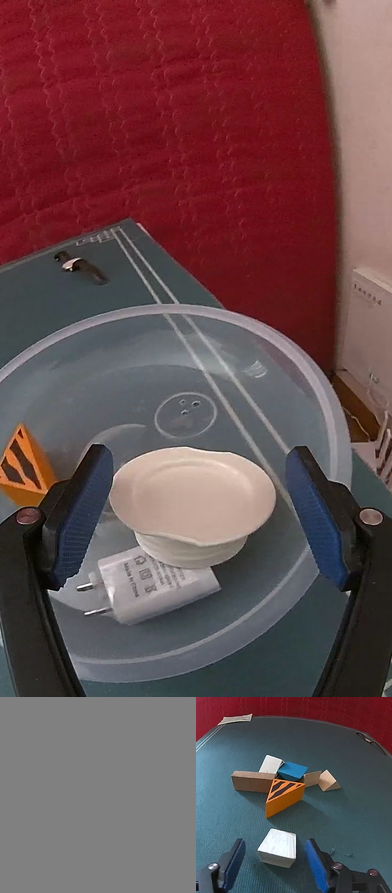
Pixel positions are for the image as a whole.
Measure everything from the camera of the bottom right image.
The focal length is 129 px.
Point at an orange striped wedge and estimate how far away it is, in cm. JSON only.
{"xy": [285, 797], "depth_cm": 14.7}
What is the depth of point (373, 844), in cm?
13.1
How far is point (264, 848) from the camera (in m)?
0.108
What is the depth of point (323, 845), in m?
0.134
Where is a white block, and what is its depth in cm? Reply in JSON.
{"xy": [277, 848], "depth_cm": 10.8}
